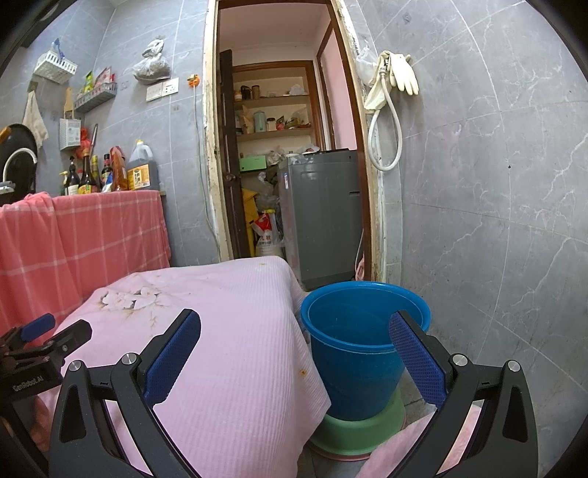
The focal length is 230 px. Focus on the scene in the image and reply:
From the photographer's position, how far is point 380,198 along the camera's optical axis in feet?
3.181

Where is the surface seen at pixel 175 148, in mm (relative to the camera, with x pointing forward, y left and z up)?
(823, 503, 419)

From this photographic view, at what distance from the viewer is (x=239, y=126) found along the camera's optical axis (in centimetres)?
195.8

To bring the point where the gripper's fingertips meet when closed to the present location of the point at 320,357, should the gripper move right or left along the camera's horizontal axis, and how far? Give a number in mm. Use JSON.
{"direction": "right", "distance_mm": 52}

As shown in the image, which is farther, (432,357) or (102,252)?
(102,252)

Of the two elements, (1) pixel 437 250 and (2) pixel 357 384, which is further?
(1) pixel 437 250

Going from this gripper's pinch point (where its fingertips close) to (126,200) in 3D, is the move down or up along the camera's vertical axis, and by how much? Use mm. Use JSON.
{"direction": "up", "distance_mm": 175}

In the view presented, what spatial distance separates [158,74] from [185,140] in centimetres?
38.9

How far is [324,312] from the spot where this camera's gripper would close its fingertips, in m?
0.417

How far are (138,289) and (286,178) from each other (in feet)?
3.678

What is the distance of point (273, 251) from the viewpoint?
74.58 inches

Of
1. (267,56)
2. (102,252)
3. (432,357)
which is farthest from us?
(267,56)

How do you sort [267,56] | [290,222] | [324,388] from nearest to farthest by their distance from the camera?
[324,388]
[290,222]
[267,56]

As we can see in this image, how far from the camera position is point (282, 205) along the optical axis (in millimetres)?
1648

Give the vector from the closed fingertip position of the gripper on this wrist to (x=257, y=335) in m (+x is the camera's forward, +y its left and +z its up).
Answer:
(0.115, 0.041, -0.067)

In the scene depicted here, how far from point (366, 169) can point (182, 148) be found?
841 millimetres

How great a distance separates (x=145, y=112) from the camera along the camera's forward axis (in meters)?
0.751

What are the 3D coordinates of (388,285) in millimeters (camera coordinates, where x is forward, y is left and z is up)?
(521, -240, -100)

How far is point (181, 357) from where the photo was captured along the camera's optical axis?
0.274ft

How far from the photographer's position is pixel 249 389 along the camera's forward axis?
0.562 ft

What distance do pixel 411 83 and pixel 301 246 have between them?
3.474ft

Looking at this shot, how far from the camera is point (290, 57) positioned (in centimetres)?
177.1

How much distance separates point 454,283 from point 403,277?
38.4 centimetres

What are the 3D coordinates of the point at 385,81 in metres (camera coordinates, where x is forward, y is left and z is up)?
(0.689, -0.384, 0.674)

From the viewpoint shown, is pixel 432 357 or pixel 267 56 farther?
pixel 267 56

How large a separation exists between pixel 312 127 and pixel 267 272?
6.752 ft

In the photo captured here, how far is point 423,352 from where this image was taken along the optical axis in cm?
6.9
